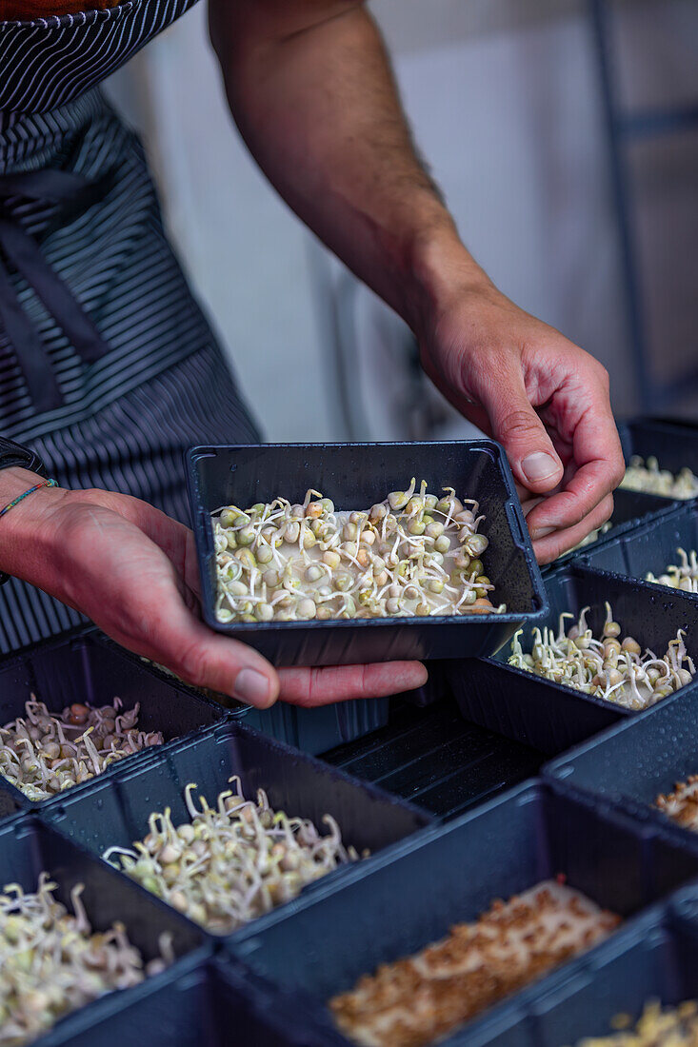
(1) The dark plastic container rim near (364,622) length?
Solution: 6.1 inches
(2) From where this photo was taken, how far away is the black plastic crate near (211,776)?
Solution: 31.1 inches
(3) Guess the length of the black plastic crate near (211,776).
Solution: 6.7 inches
